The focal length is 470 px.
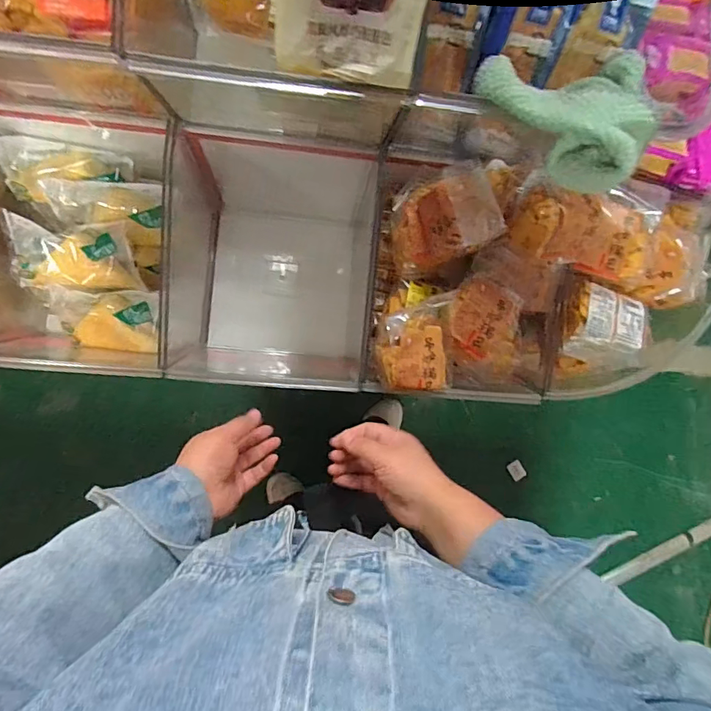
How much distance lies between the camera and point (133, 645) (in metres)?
0.241

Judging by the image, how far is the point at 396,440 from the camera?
1.639 ft

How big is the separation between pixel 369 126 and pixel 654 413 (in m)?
1.403

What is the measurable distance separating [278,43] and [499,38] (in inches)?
9.69

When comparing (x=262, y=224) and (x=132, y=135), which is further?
(x=262, y=224)

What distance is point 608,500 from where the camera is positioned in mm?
1472

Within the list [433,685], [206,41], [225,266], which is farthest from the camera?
[225,266]

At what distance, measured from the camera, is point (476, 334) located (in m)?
0.558

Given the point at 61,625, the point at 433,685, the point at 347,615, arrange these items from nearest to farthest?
the point at 433,685 → the point at 347,615 → the point at 61,625

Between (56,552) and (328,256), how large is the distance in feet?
1.903

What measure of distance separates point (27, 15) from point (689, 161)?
744mm

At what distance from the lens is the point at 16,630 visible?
308mm

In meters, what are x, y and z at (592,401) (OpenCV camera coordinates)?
(0.740, 0.144, 1.479)

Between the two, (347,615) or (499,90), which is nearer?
(347,615)

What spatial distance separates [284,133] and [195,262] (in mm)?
275

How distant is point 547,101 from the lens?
0.385 m

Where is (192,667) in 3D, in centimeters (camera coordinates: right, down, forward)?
(-7.7, 14.8, 22.5)

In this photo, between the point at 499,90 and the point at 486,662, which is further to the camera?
the point at 499,90

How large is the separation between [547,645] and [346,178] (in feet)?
2.348

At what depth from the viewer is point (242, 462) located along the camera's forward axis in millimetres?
538

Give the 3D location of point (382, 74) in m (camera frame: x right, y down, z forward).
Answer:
(0.021, -0.226, 0.380)

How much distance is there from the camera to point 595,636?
33.3 centimetres

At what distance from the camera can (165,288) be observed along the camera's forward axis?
0.547 meters
